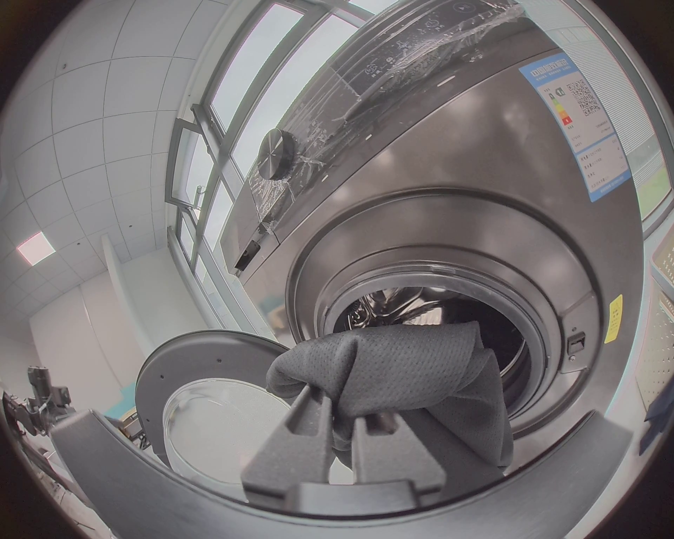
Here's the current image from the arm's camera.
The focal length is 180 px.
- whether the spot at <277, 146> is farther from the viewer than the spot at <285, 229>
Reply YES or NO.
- NO
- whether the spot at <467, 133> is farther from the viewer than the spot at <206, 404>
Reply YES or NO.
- NO
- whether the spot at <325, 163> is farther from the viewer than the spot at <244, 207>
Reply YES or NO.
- NO
